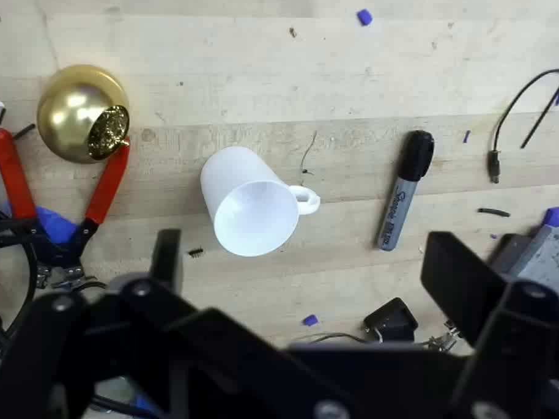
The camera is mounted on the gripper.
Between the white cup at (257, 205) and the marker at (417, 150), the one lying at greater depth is the marker.
